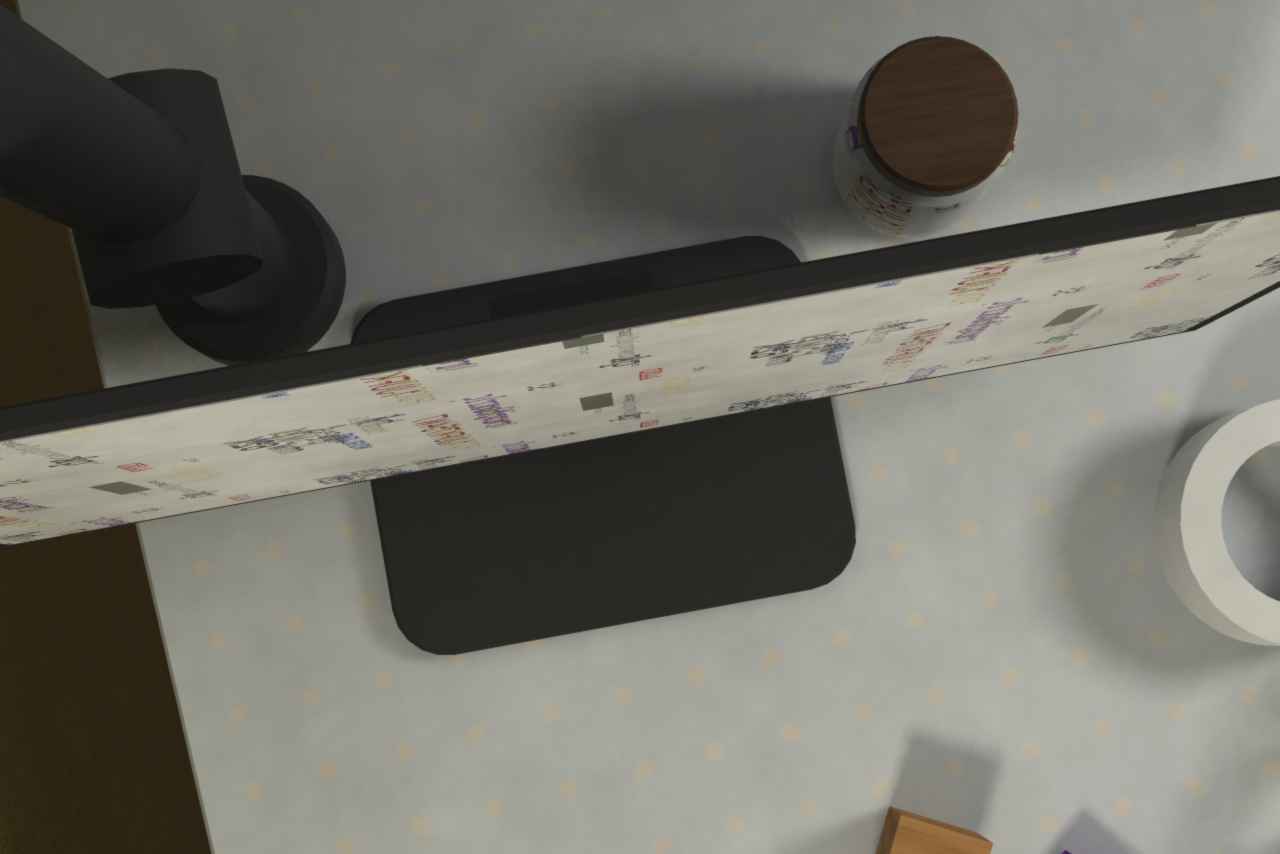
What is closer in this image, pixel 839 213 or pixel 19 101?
pixel 19 101

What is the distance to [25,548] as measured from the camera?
3.757 ft

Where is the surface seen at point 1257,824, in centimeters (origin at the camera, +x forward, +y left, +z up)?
(92.3, -28.7, -18.5)

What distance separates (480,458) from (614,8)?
250mm

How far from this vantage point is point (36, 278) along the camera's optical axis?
4.330 feet

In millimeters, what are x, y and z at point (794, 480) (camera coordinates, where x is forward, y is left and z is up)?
(929, -72, -25)

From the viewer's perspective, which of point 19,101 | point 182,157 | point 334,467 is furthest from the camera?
point 334,467

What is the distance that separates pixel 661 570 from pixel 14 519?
0.30m

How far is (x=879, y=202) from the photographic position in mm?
892

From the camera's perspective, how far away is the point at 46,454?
58.4cm

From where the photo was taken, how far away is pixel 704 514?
0.93m

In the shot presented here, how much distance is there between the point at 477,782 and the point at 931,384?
28.4 cm

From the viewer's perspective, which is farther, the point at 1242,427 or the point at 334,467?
the point at 1242,427

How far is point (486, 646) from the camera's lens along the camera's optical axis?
922 mm

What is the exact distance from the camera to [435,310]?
0.94m

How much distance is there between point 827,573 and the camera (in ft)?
3.03

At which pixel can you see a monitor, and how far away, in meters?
[620,377], 0.652 meters

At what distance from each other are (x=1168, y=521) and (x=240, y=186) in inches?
17.54
